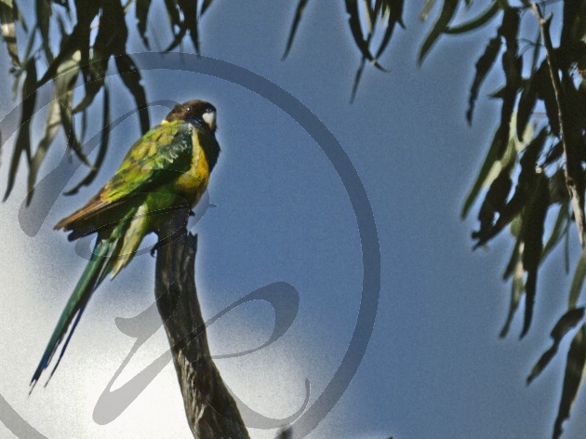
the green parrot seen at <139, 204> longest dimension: 0.3 m
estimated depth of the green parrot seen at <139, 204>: 1.6 m
